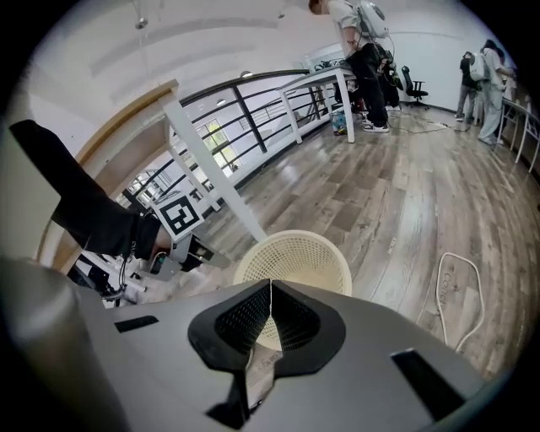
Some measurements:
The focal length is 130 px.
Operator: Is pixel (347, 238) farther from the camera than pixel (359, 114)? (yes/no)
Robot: no
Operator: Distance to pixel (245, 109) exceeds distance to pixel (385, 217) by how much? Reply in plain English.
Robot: How much farther pixel (245, 109) is than pixel (385, 217) from the camera: 59.5 cm.
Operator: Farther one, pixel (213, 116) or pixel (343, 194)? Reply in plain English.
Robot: Of pixel (213, 116) and pixel (343, 194), the camera is farther from pixel (213, 116).
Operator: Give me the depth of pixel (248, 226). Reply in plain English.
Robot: The distance between the lens and pixel (248, 226) is 56.8 cm.
